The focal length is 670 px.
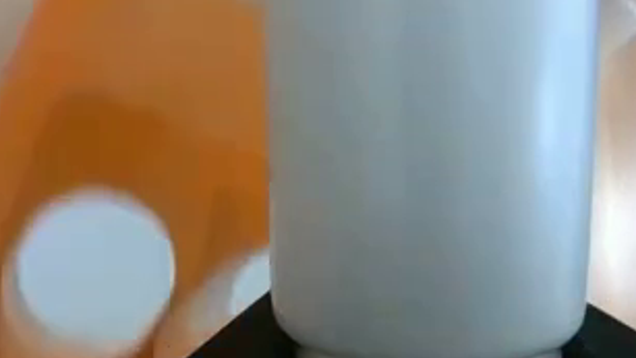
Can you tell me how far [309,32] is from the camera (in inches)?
3.00

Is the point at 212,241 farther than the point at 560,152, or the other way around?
the point at 212,241

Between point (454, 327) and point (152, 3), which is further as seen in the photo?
point (152, 3)

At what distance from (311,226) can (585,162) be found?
3.5 centimetres

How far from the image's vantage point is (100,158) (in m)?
0.25

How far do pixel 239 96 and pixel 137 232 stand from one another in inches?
4.95

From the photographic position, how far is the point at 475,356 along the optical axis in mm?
73

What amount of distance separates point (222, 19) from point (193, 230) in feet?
0.25

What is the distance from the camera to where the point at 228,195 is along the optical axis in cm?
26.4

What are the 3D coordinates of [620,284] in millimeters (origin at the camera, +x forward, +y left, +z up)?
(343, -160, -56)

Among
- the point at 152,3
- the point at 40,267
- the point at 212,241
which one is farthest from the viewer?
the point at 212,241

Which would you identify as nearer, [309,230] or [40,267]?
[309,230]

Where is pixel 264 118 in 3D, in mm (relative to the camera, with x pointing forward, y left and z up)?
(284, 22, 25)

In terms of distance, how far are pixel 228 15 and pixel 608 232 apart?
241 mm

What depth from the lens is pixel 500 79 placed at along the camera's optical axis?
0.07 meters

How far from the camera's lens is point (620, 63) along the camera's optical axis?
424 millimetres

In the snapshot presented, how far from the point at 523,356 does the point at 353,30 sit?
0.04 m

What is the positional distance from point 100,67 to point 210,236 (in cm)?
7.6

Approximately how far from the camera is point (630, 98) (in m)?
0.41

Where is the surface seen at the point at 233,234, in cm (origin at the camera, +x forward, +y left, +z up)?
(25.9, 3.2, -2.1)

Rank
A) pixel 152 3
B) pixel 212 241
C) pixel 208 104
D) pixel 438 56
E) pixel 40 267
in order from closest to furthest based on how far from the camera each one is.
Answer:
pixel 438 56, pixel 40 267, pixel 152 3, pixel 212 241, pixel 208 104

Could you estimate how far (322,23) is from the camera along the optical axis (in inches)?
2.95

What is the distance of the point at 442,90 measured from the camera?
0.234ft
